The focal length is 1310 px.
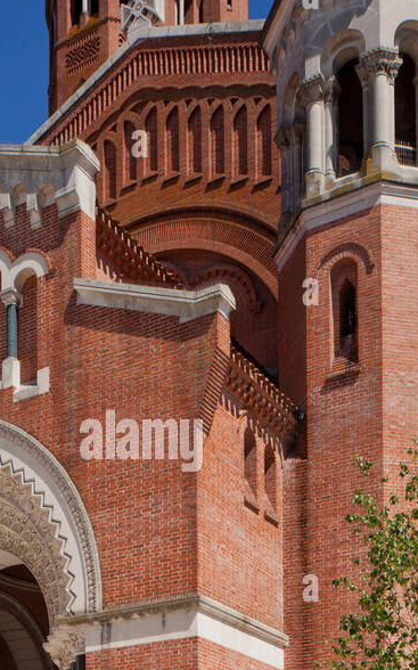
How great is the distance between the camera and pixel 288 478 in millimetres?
21502

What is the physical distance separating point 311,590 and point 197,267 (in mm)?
9583

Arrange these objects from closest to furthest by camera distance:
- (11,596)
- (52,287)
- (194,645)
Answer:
(194,645) < (52,287) < (11,596)

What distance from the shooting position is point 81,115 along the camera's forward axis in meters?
30.9

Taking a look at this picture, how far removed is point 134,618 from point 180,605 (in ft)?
2.85

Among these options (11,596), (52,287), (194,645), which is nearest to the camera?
(194,645)

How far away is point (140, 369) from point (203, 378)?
1149 millimetres

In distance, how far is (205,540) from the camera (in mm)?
18276

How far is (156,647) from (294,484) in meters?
4.51

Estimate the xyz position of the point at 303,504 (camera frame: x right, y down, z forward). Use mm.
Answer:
(1550, 2758, 21337)

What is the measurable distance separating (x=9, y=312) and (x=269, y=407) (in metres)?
4.55

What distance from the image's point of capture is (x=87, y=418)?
19.9 m

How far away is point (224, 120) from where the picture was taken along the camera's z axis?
28.6 meters

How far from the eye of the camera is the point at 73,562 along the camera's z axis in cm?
1926

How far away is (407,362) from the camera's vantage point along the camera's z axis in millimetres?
21229

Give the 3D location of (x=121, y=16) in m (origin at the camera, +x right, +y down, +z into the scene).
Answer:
(-2.79, -9.93, 42.59)

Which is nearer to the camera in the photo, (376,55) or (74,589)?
(74,589)

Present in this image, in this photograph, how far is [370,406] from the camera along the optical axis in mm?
21005

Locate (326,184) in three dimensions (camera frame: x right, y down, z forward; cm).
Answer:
(197, -252, 2276)

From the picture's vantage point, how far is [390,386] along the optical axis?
21.0 meters

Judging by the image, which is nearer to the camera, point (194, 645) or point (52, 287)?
point (194, 645)

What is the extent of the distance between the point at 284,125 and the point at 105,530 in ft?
29.8

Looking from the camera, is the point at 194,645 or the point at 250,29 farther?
the point at 250,29
